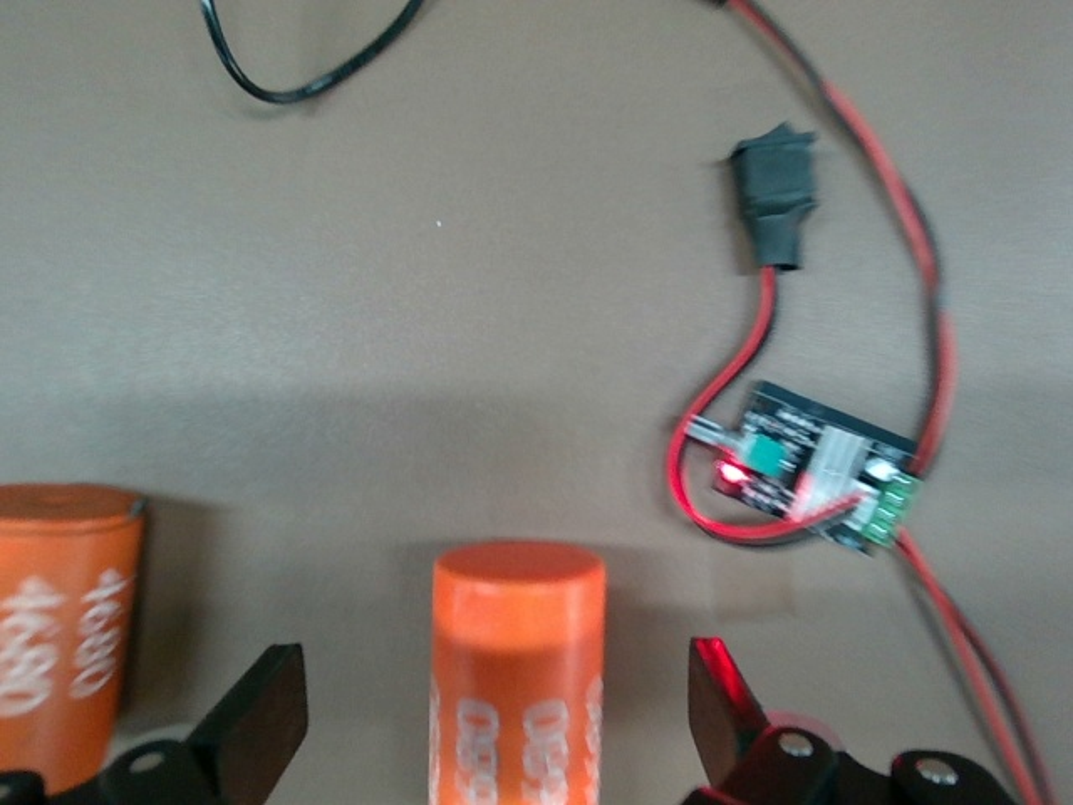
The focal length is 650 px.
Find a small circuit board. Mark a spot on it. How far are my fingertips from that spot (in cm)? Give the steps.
Where the fingertips would meet: at (500, 655), depth ≈ 16.4 cm
Small circuit board: at (798, 453), depth ≈ 18.2 cm
Ahead = object depth − fingertip depth = 18.2 − 16.4 = 1.8 cm
Right of the fingertips ≈ 8.3 cm
Down from the fingertips ≈ -5.0 cm
Straight-line distance = √(ahead² + right² + down²) = √(1.8² + 8.3² + (-5.0)²) = 9.9 cm
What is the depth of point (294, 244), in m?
0.200
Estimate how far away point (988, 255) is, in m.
0.186
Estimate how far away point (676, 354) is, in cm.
19.3
